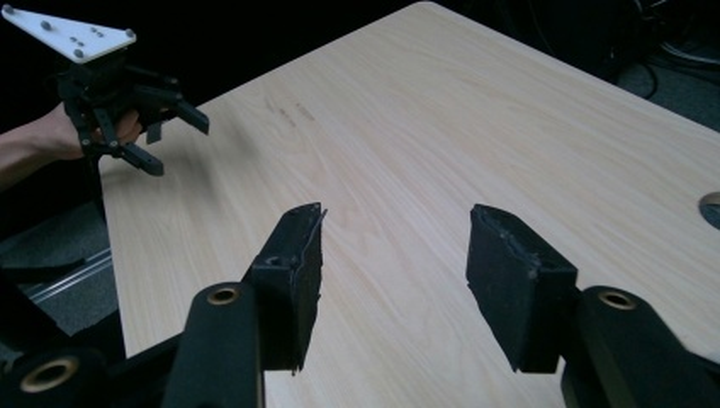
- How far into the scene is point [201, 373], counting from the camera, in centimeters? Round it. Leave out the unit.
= 5
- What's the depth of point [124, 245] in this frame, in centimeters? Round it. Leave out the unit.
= 42
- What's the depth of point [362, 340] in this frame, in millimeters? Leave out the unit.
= 306
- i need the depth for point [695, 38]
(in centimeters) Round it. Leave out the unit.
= 140
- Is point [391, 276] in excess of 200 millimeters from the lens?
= yes
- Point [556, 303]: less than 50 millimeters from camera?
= no
